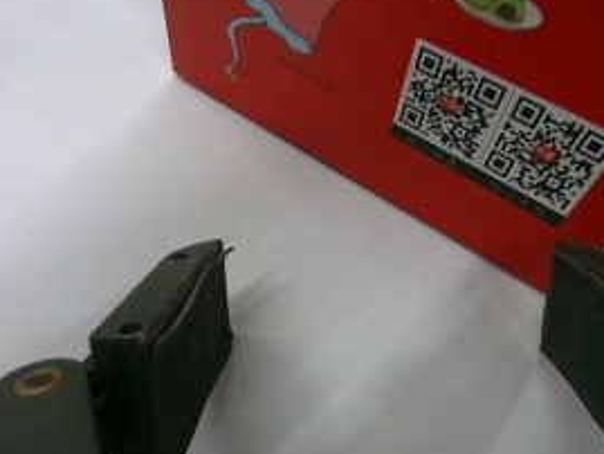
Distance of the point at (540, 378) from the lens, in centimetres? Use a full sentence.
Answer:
By my estimate, the point at (540, 378) is 10.3 centimetres from the camera.
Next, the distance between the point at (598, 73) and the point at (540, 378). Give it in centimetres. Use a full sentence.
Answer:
The Euclidean distance from the point at (598, 73) to the point at (540, 378) measures 6.6 centimetres.
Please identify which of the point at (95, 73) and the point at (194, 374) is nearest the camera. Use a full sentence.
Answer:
Between the point at (95, 73) and the point at (194, 374), the one that comes first in depth is the point at (194, 374).
